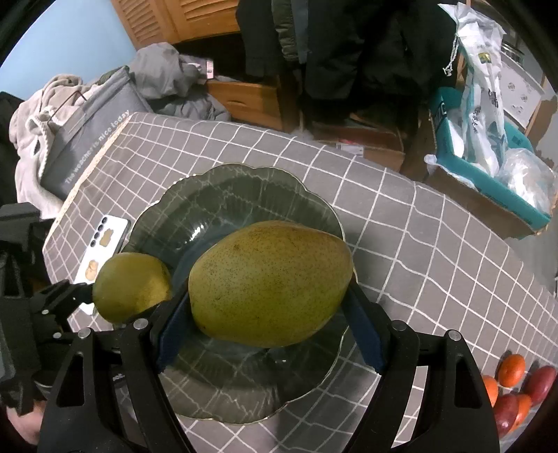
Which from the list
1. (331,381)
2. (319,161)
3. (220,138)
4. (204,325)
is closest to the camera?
(204,325)

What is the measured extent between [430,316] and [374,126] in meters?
0.619

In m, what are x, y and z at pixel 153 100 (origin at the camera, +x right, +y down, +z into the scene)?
(-0.398, -0.427, 0.567)

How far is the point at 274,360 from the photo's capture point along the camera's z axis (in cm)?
16.4

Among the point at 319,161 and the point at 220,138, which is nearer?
the point at 319,161

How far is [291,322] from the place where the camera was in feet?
0.271

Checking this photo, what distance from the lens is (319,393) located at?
5.19 inches

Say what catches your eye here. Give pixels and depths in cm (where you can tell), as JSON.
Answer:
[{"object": "teal box", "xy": [496, 181]}, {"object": "grey bag", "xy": [91, 132]}, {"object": "longer yellow-green pear", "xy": [270, 282], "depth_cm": 8.3}]

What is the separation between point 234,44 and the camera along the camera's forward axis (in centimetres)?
60.1

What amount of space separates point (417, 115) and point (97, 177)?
784 millimetres

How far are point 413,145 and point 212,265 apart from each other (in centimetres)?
56.4

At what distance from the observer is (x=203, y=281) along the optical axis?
8.9 centimetres

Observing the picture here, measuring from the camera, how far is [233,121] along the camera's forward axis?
2.682 ft

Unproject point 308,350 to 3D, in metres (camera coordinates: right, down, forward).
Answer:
(0.032, 0.106, 0.158)

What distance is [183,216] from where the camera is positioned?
24.1 cm

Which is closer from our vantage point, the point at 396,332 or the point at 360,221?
the point at 396,332

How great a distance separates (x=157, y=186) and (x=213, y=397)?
293 millimetres

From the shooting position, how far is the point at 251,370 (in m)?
0.167
